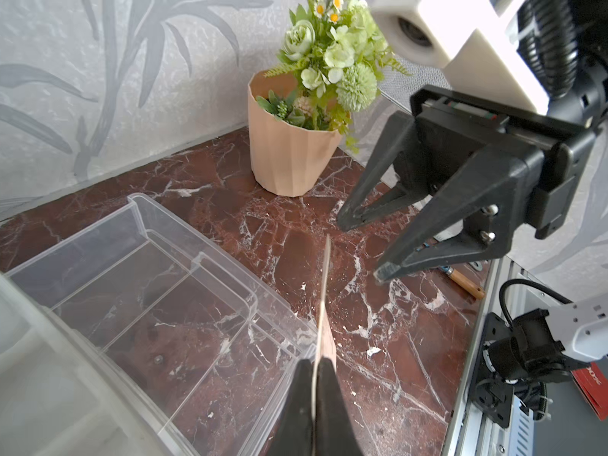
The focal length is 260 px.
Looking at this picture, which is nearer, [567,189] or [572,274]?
[567,189]

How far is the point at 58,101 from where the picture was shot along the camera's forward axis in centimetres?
40.7

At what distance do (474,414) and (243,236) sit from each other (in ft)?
1.629

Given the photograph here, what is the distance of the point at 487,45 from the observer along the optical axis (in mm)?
99

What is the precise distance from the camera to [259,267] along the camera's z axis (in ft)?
1.548

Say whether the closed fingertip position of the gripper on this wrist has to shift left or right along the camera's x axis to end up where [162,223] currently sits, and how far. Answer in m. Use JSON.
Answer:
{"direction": "left", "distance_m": 0.153}

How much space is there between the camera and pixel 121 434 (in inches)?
6.00

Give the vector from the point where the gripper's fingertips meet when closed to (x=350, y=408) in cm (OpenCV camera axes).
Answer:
(6.5, 20.2, 28.4)

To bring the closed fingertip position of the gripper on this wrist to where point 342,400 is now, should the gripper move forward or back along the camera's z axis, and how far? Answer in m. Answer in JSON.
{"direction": "back", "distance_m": 0.022}

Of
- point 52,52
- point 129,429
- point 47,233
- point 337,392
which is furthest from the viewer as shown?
point 47,233

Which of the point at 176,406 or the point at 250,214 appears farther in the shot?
the point at 250,214

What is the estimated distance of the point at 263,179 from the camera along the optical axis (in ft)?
1.833

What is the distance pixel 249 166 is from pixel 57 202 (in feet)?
1.128

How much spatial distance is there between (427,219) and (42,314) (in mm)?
235

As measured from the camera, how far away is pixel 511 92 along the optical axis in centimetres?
12.0

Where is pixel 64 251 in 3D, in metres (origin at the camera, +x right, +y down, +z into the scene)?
(-0.202, 0.018, 0.226)

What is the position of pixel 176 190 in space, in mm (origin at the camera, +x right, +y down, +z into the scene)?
(-252, -69, 521)

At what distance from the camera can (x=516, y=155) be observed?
0.367 feet

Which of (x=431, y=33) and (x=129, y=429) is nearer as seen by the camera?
(x=431, y=33)

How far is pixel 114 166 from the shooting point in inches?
20.79

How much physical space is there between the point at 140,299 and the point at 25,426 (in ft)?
0.865

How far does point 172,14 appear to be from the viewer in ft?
1.480

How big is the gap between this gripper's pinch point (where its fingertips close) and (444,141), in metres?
0.139

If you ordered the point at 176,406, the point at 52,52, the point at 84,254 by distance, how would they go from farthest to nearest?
1. the point at 52,52
2. the point at 176,406
3. the point at 84,254

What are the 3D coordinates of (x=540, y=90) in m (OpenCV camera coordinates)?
(0.115, -0.063, 0.118)

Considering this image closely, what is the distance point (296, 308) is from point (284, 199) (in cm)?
23.9

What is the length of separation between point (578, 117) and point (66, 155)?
647mm
